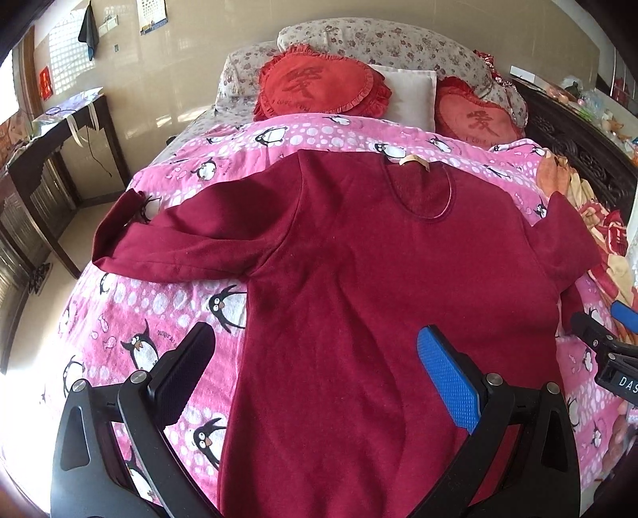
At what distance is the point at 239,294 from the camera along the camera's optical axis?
0.245m

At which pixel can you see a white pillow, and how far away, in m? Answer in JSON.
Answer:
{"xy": [411, 96], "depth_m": 0.623}

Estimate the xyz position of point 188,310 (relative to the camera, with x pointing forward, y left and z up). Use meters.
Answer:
(0.228, 0.133, -0.052)

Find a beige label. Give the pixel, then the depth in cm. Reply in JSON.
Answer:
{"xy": [422, 162], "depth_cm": 29.6}

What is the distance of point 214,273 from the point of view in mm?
225

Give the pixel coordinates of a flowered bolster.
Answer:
[379, 40]

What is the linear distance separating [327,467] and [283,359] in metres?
0.103

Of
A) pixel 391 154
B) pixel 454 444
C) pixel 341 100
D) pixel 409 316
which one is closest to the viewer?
pixel 454 444

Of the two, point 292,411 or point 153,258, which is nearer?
point 292,411

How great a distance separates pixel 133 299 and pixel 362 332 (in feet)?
0.814

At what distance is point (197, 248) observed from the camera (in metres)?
0.228

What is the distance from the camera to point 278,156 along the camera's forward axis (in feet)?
1.079

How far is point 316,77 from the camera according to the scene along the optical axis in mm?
579

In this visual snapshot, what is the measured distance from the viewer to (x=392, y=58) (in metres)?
0.637

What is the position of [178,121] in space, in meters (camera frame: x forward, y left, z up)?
(1.090, 0.793, 0.805)

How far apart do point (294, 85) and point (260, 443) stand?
810 mm

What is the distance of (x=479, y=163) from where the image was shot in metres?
0.330

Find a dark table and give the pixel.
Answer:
(60, 136)

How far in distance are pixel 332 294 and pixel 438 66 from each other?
979mm

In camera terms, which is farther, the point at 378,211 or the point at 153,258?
the point at 378,211

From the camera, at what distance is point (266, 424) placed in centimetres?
16.3
